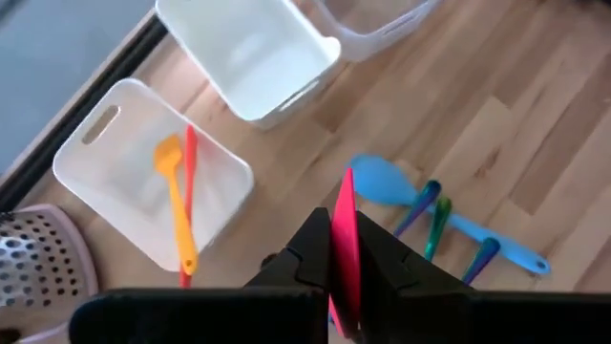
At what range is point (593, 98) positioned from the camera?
410 mm

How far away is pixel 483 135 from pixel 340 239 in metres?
0.40

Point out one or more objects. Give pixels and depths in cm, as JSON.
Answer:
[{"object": "orange spatula", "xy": [176, 195], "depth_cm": 34.9}, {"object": "red utensil", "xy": [345, 243], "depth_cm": 8.2}]

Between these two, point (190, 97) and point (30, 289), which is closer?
point (30, 289)

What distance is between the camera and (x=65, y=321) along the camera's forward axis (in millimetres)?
369

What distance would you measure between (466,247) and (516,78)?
0.787 feet

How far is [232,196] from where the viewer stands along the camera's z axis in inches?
15.98

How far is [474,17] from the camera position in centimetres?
42.9

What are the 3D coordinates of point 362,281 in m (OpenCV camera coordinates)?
(0.014, 0.026, 0.077)

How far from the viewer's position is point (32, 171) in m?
0.41

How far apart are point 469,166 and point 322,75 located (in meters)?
0.23

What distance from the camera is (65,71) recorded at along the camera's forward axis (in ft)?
1.44

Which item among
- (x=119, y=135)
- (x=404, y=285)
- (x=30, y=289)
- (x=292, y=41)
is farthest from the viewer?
(x=292, y=41)

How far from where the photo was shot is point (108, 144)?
1.255ft

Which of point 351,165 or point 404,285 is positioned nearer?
point 404,285

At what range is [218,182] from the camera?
0.41 meters

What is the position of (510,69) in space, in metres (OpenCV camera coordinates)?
(0.277, -0.145, 0.418)

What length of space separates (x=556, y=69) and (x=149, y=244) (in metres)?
0.56
